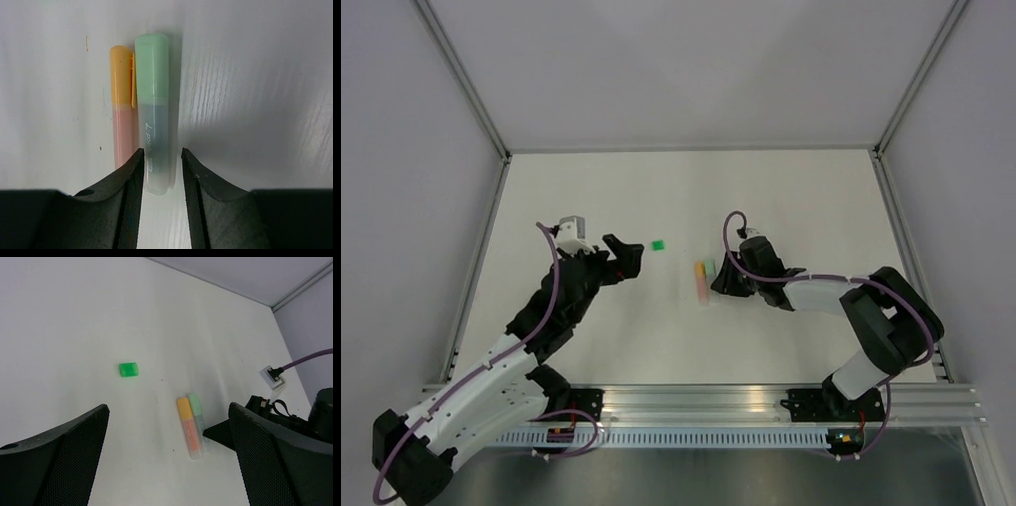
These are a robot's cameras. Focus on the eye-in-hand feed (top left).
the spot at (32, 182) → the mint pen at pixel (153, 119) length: 25.0cm
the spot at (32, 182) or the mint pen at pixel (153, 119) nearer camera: the mint pen at pixel (153, 119)
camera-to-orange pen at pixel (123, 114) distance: 15.3cm
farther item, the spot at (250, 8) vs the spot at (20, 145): the spot at (20, 145)
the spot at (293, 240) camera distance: 3.0cm
